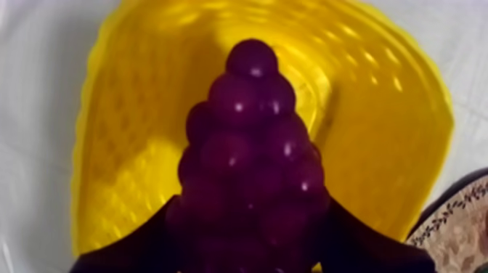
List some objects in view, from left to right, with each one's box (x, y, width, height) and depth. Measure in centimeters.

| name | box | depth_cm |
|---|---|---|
| yellow plastic basket | [73, 0, 380, 255] | 18.3 |
| patterned plate | [407, 168, 81, 105] | 26.7 |

